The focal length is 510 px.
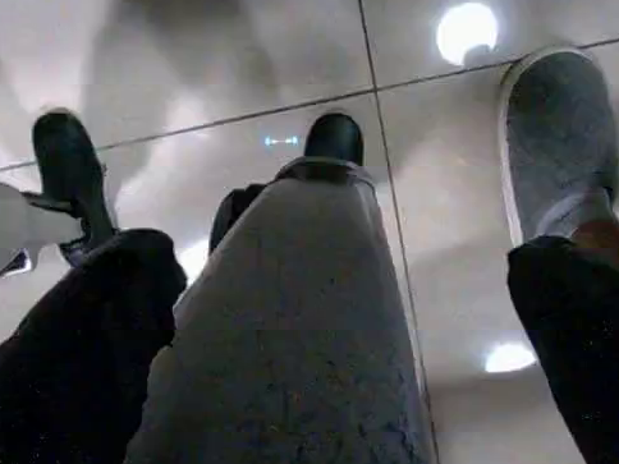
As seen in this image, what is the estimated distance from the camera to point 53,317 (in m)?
0.07

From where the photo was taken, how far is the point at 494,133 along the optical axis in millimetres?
542

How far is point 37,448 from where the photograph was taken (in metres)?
0.06

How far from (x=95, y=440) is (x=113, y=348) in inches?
0.51

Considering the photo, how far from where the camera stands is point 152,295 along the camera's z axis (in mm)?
91

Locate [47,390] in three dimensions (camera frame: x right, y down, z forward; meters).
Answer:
(-0.033, 0.020, 0.065)

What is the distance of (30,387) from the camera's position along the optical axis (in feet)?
0.21

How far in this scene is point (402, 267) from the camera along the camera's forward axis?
587mm

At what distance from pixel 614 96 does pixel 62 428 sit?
60.5cm

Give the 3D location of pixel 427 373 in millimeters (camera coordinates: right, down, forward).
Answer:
(143, 172, 619)

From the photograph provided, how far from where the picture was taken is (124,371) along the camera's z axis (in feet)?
0.27

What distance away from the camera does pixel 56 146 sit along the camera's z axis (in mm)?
547

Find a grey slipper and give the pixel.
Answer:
(556, 137)
